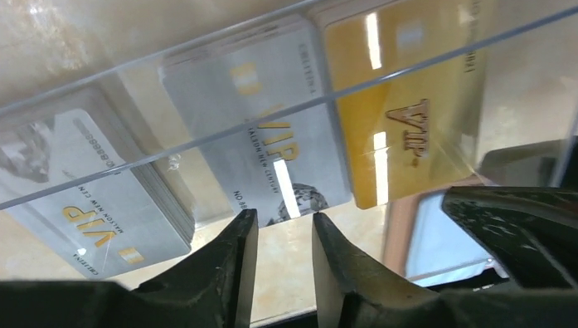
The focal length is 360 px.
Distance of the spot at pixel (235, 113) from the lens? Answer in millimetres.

About 131 millimetres

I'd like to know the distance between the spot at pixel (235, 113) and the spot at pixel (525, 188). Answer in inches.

About 4.0 inches

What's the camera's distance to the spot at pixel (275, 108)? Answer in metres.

About 0.132 metres

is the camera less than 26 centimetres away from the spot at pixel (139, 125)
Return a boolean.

True

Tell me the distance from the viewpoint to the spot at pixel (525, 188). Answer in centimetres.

About 11.6 centimetres

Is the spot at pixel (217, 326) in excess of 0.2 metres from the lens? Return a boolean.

False

